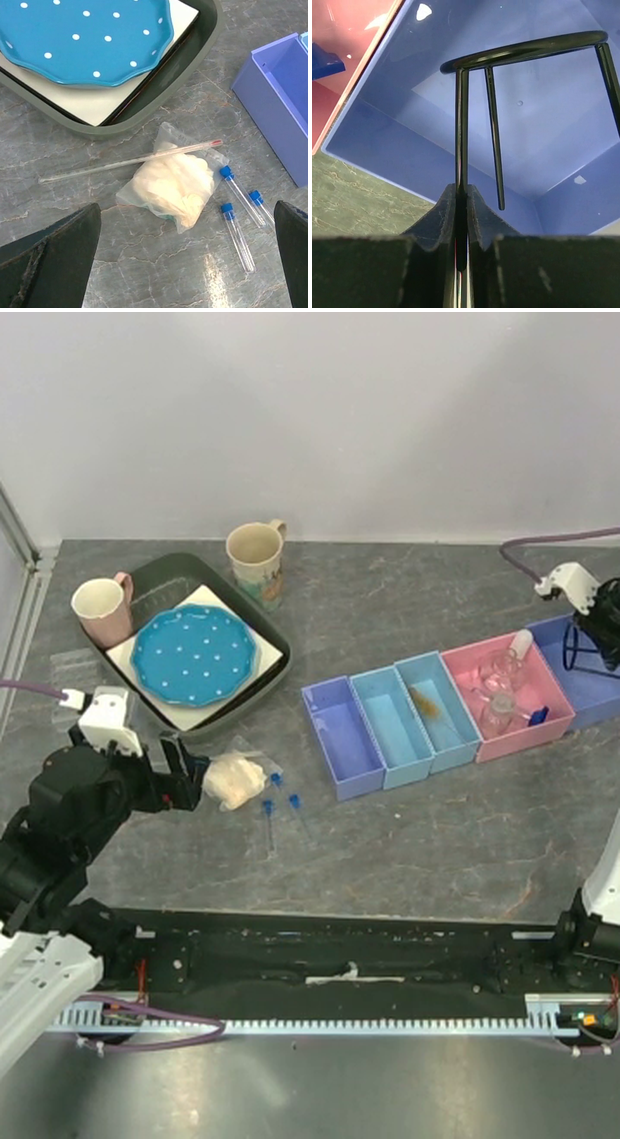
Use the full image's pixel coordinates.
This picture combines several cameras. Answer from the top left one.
Measured against the claw, the whitish bag near [172, 185] lies left.
The range from the camera to the whitish bag near [172, 185] is 33 cm.
